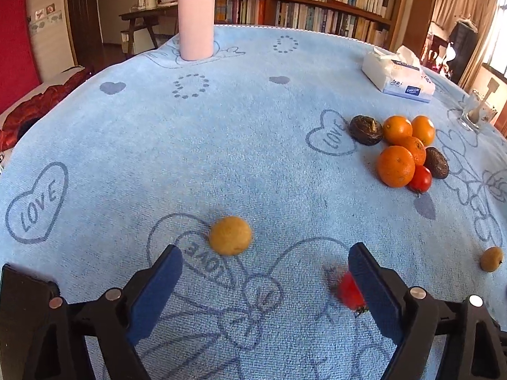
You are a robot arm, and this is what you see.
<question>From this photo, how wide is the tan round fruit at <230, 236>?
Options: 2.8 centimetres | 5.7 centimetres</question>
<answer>2.8 centimetres</answer>
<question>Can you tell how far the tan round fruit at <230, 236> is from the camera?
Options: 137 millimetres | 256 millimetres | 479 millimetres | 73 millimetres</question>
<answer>137 millimetres</answer>
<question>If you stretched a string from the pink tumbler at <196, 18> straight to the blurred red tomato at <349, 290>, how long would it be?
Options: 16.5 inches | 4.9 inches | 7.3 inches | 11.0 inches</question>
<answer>16.5 inches</answer>
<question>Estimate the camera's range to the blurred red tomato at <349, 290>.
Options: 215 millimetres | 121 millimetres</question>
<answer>121 millimetres</answer>
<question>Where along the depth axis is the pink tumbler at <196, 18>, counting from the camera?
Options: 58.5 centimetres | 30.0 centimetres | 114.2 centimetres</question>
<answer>30.0 centimetres</answer>
